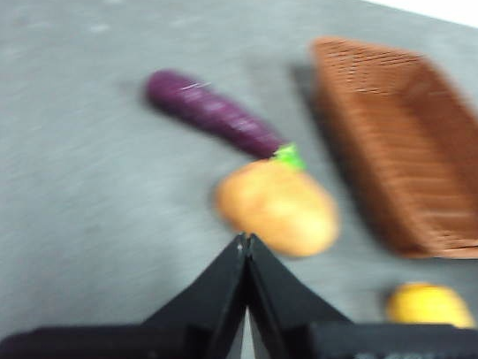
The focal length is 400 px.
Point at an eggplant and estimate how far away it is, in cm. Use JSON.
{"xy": [214, 114], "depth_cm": 37.0}
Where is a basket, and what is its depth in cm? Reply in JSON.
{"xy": [416, 161], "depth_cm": 47.3}
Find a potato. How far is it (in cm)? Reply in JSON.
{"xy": [279, 208], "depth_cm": 28.2}
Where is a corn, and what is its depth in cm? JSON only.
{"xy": [429, 306], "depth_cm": 29.0}
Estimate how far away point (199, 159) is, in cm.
36.4
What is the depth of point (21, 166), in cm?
29.7
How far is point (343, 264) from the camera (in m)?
0.335
